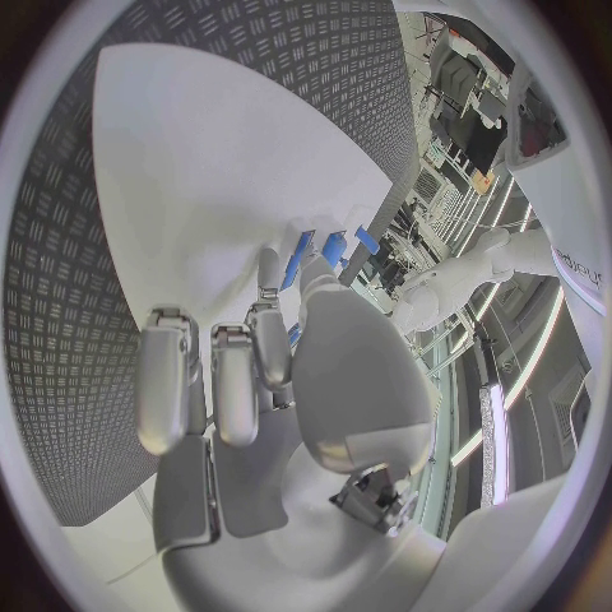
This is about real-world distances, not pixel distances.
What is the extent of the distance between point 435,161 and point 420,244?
250.1 centimetres

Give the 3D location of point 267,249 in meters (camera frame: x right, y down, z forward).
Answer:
(-0.025, -0.033, 0.123)

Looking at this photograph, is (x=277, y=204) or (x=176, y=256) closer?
(x=176, y=256)

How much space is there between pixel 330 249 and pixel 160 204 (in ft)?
0.456

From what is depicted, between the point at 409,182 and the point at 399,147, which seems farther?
the point at 409,182

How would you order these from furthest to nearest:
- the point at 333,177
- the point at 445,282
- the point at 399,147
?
the point at 445,282 > the point at 399,147 > the point at 333,177

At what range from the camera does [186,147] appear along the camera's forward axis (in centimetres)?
4.7

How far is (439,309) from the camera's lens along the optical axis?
0.320 m

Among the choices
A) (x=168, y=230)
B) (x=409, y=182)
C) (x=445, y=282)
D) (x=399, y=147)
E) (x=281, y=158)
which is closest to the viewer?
(x=168, y=230)

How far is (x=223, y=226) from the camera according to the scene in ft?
0.280

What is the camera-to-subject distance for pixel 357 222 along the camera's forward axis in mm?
242

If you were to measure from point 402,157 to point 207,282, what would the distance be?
1.097 feet

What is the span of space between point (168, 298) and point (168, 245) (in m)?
0.029

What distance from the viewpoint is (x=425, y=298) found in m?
0.327

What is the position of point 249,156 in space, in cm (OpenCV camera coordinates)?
(-2.5, -5.9, 7.0)

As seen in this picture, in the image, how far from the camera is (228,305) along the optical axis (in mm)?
132

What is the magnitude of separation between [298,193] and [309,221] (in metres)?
0.033

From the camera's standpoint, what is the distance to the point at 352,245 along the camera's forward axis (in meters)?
0.298

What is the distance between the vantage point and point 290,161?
90mm

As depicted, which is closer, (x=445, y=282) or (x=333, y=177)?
(x=333, y=177)

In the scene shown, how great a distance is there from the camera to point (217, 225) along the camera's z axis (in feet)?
0.268

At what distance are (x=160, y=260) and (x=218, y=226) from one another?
3.4 cm

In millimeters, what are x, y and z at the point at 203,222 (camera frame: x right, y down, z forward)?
(-49, -33, 74)
